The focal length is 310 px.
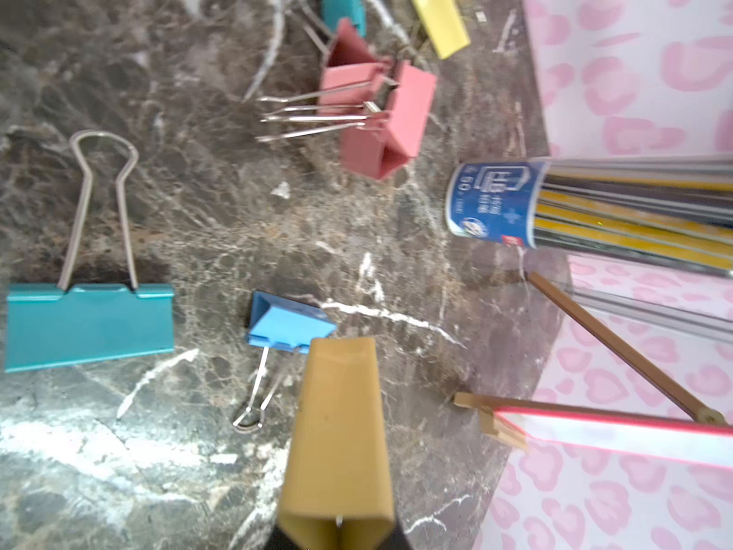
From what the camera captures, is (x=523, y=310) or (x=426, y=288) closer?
(x=426, y=288)

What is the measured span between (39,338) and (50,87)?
0.264 feet

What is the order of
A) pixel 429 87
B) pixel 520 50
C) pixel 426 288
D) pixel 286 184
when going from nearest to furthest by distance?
1. pixel 286 184
2. pixel 429 87
3. pixel 426 288
4. pixel 520 50

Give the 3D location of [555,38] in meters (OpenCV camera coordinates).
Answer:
(0.206, -0.244, 0.361)

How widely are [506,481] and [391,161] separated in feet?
2.713

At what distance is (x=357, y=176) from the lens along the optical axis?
0.204 meters

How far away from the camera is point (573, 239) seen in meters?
0.234

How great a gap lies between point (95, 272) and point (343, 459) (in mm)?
121

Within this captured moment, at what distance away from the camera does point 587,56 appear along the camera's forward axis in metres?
0.365

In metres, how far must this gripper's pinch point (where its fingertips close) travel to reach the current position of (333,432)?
0.032

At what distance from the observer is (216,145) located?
13.7 cm

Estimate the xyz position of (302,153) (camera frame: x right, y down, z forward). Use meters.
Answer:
(-0.037, -0.064, 0.170)

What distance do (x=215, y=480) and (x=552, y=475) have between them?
0.782m

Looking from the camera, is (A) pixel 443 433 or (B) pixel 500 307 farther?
(B) pixel 500 307

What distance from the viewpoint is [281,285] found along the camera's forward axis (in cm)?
17.9

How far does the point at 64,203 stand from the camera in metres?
0.103

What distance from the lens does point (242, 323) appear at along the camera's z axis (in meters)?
0.166

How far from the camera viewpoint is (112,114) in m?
0.108

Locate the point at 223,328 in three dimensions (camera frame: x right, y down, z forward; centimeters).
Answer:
(-7.7, 2.7, 15.8)

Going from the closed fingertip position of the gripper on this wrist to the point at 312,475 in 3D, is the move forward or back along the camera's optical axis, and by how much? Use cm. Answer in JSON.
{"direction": "back", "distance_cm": 3.5}

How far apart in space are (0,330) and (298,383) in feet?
0.480

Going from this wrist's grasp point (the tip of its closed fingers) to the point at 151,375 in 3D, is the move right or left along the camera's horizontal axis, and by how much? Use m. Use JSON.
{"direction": "left", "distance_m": 0.093}

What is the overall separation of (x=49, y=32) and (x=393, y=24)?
0.584ft

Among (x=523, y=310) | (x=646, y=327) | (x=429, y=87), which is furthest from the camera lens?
(x=646, y=327)

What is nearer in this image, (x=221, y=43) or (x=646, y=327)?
(x=221, y=43)

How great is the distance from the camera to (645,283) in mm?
673

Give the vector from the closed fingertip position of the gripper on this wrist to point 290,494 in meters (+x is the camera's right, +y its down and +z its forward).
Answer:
(-0.005, -0.011, -0.038)
